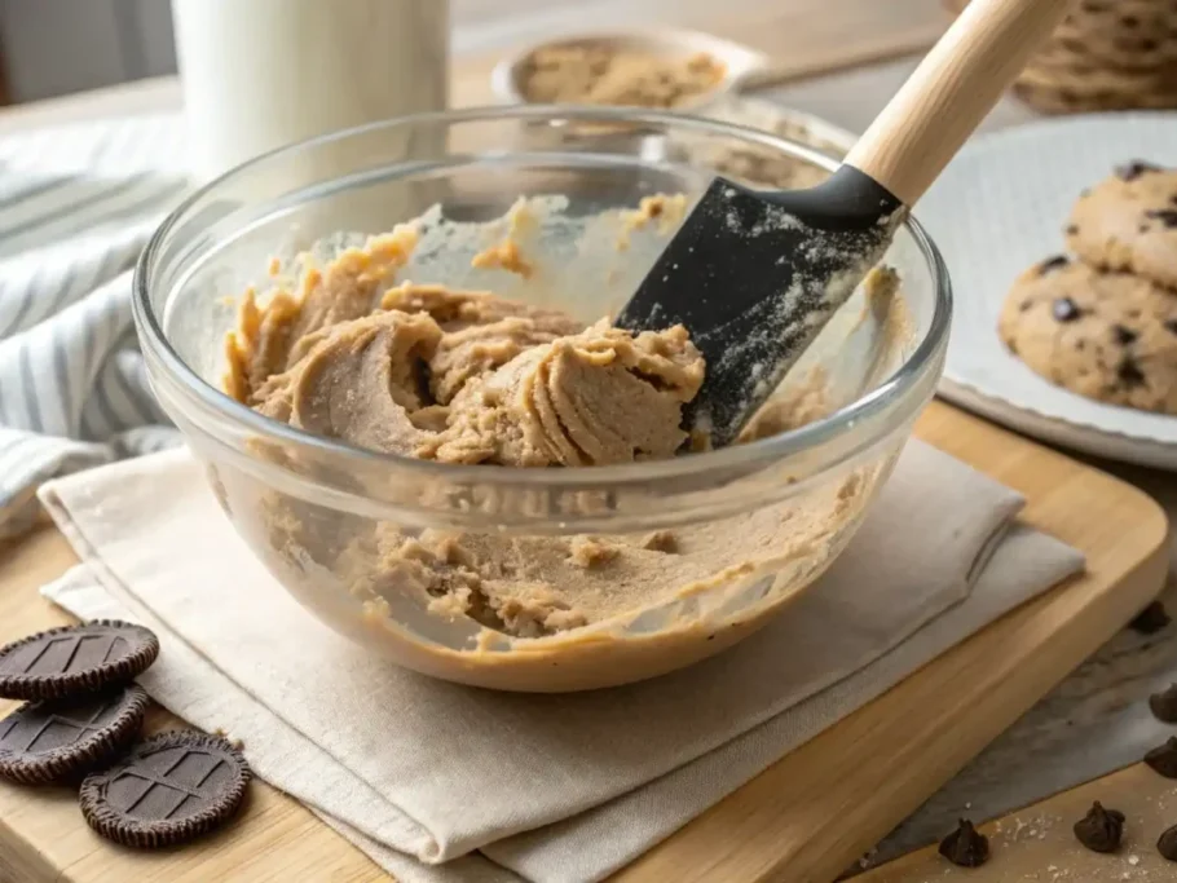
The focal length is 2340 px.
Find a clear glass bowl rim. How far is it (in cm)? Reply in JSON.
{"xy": [550, 476], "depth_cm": 54.7}
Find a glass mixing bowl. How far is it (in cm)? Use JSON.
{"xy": [638, 511], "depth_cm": 56.1}
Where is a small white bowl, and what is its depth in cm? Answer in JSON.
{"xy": [643, 44], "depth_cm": 97.5}
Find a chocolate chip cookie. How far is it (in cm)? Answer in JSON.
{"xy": [1134, 341], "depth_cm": 74.6}
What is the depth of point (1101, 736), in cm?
64.5
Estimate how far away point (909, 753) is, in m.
0.61
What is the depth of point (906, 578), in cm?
66.5
